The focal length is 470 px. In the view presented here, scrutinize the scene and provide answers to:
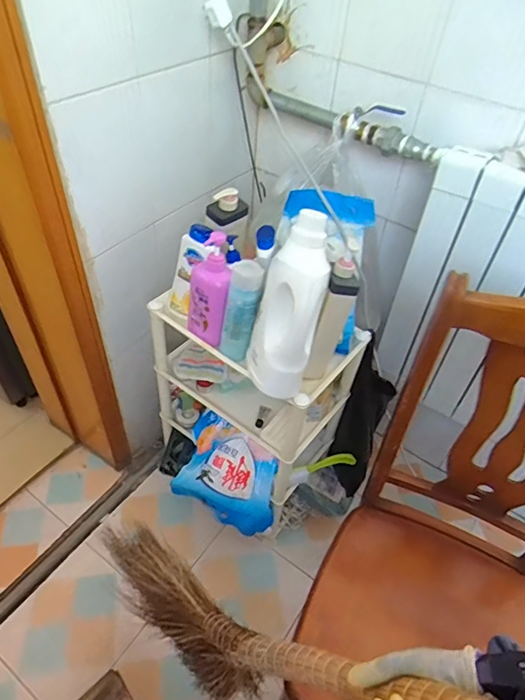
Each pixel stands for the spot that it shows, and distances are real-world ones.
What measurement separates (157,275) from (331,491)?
28.96 inches

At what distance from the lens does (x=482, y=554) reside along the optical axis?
3.034 feet

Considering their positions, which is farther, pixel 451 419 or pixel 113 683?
pixel 451 419

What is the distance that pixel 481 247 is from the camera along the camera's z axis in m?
0.943

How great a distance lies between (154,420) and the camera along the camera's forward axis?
4.411ft

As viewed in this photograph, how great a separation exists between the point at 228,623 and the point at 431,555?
43.7 cm

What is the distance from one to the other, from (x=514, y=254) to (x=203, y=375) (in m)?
0.712

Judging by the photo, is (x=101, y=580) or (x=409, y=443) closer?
(x=101, y=580)

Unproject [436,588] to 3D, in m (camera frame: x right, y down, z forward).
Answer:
(0.335, 0.460, 0.902)

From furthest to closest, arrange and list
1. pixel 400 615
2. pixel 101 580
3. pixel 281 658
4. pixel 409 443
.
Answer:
pixel 409 443 > pixel 101 580 > pixel 400 615 > pixel 281 658

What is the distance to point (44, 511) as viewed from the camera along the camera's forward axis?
1.319m

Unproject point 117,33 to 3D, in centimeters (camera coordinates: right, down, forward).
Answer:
(-24.2, -52.9, 78.2)

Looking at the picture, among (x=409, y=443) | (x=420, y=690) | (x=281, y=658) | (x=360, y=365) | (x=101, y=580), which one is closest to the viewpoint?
(x=420, y=690)

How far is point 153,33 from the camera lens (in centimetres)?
81.6

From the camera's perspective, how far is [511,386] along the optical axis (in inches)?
28.76

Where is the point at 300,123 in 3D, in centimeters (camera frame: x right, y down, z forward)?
(8.2, -48.8, 100.8)

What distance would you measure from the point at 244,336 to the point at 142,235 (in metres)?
0.376

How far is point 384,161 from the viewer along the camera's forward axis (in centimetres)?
103.1

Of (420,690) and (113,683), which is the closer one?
(420,690)

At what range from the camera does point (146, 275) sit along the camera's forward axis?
1126 millimetres

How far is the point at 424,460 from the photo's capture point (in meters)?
1.496

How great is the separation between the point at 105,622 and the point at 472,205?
4.071 feet

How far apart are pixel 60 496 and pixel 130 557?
525mm
